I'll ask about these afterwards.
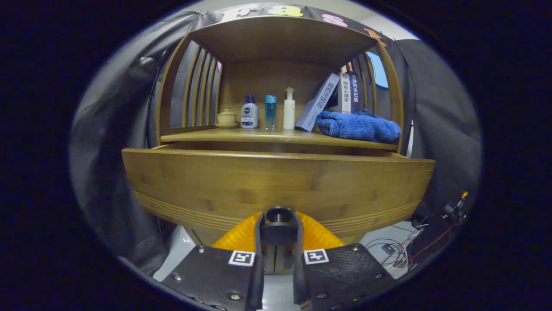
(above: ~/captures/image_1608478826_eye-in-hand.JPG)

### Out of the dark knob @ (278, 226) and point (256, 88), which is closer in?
It's the dark knob @ (278, 226).

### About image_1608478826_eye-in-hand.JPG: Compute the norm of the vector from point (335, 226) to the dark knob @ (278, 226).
I'd say 9.3 cm.

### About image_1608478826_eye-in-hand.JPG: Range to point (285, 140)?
22.4 cm or so.

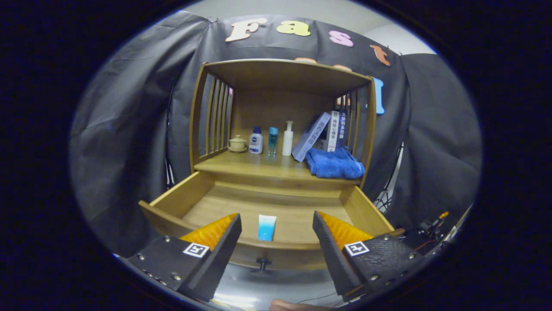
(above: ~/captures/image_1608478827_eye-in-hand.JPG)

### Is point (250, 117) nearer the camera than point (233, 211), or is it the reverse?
Point (233, 211) is nearer the lens.

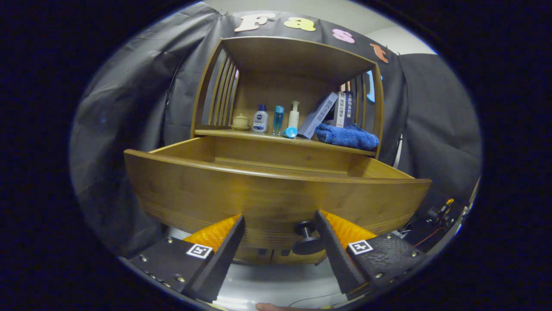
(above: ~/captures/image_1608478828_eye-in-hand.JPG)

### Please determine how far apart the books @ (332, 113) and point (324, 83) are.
About 25.0 cm apart.

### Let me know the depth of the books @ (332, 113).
53.8 cm, roughly.

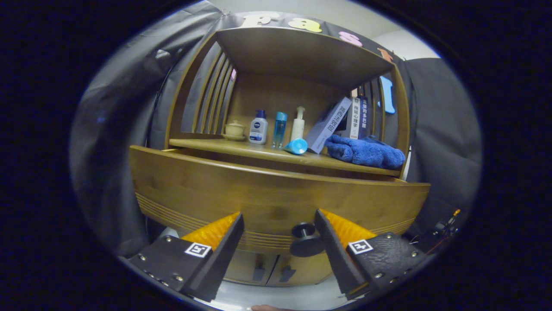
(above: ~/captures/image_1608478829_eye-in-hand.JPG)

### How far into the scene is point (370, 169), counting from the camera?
Point (370, 169) sits about 25.2 cm away.

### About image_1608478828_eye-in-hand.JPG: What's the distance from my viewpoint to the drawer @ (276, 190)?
Looks like 13.4 cm.

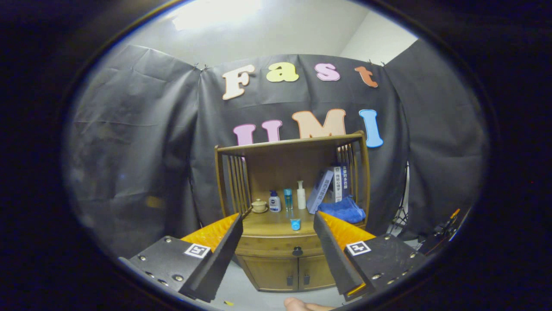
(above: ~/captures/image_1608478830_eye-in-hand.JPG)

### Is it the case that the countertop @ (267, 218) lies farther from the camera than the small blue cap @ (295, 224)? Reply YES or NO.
YES

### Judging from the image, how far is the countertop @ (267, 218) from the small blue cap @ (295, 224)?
It's about 19.6 cm.

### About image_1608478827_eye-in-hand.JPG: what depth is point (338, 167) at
Maybe 38.7 cm.

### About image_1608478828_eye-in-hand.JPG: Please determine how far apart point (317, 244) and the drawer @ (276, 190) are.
That's roughly 8.3 cm.

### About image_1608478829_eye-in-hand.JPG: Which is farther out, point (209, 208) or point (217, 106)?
Farther: point (217, 106)

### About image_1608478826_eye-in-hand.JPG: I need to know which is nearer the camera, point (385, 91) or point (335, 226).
Closer: point (335, 226)

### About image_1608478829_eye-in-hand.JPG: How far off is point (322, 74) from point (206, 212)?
About 61.6 cm.

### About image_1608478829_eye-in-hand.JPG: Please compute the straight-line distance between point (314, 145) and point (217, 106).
It's about 38.4 cm.

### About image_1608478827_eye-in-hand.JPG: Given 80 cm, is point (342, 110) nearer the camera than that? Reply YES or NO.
YES

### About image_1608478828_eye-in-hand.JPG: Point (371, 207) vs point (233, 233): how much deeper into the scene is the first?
Depth difference is 4.8 cm.

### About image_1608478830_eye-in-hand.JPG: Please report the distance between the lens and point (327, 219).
12.6 cm from the camera.

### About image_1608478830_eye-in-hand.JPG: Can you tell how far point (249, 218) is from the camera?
Its depth is about 64.2 cm.

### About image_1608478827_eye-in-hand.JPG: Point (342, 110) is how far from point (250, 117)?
About 46.1 cm.

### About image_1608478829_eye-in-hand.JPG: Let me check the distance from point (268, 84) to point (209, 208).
59.6 cm

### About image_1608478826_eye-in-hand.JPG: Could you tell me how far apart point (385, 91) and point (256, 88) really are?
Somewhere around 74.7 cm.

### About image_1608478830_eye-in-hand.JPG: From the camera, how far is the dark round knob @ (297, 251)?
About 43.4 cm from the camera.

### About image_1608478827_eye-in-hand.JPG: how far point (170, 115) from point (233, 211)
Best guess: 71.3 cm.

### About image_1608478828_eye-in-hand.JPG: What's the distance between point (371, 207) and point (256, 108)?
Straight line: 66.3 cm.

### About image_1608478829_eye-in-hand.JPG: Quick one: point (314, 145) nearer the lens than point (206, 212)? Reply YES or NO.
NO

